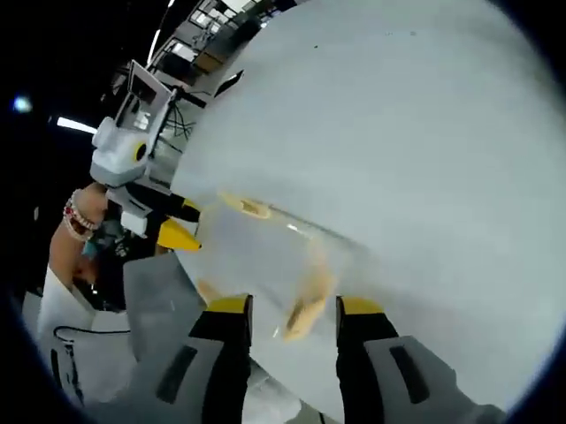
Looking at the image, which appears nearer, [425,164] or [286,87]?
[425,164]

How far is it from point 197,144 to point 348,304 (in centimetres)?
59.6

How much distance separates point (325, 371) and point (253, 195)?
0.865 ft

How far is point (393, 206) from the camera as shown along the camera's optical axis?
16.0 cm

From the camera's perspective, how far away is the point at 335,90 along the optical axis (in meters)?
0.229

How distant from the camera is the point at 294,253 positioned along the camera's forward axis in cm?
21.8

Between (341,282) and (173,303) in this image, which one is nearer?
(341,282)

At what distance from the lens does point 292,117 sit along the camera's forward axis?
27.1cm

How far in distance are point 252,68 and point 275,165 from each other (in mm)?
420

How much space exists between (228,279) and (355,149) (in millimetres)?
267

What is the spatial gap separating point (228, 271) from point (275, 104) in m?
0.308

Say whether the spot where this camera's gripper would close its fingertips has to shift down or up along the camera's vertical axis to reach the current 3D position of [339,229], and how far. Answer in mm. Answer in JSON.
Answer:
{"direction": "up", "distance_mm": 40}

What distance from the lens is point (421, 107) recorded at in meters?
0.149

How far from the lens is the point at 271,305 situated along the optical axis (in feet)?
0.733

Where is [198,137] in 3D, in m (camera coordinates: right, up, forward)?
(-0.297, 0.255, 0.529)

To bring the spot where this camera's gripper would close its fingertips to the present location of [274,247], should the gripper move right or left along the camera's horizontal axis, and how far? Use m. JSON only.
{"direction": "left", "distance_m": 0.029}

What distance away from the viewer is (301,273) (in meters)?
0.207

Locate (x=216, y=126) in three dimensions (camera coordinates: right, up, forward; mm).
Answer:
(-202, 245, 453)

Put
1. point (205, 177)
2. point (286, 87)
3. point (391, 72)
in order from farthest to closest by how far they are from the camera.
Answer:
point (205, 177) > point (286, 87) > point (391, 72)

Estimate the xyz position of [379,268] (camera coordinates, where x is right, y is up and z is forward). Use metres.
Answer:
(0.086, -0.050, 0.157)

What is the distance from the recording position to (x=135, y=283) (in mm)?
325

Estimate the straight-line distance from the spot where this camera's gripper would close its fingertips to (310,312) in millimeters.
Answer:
81

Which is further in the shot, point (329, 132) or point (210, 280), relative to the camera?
point (210, 280)

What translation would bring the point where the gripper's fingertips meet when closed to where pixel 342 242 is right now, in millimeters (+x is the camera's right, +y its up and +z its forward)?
(44, 27, 58)

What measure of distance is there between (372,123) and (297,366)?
31.2 cm

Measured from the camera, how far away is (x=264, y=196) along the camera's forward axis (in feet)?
0.880

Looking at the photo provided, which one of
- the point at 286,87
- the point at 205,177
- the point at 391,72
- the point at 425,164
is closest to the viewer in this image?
the point at 425,164
